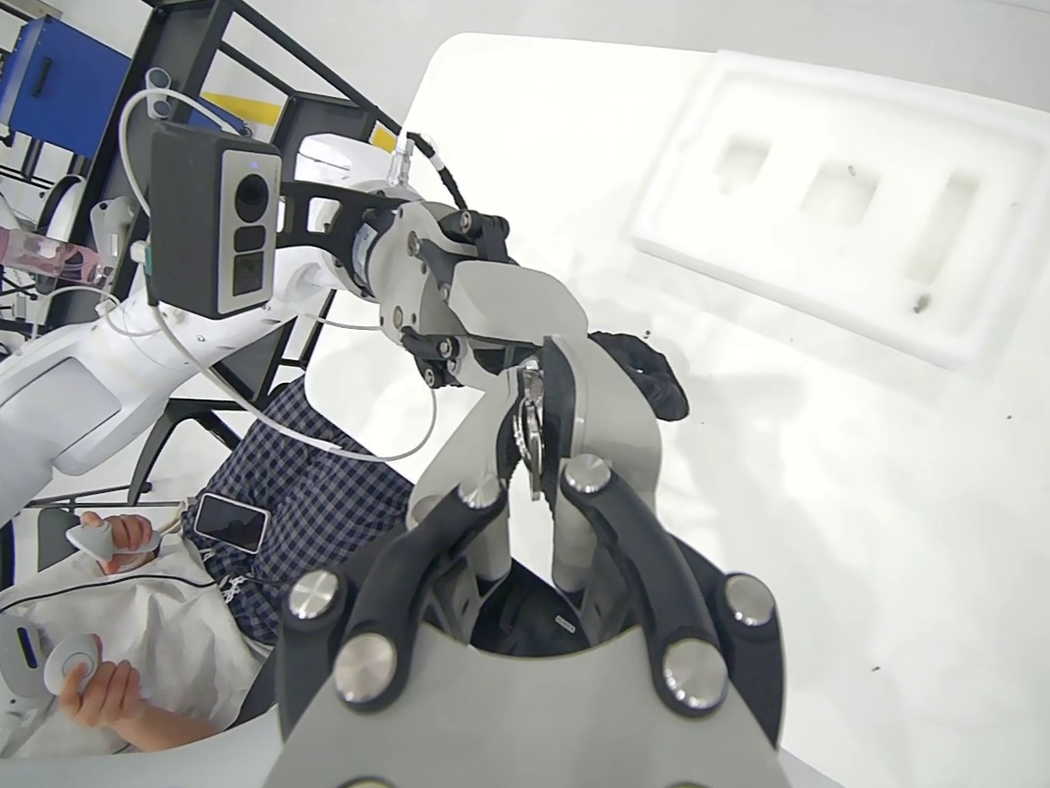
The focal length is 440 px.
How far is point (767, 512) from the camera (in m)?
0.40
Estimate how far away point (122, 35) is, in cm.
225.8
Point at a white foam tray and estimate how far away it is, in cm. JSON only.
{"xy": [888, 209], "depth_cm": 35.8}
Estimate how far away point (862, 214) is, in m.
0.37
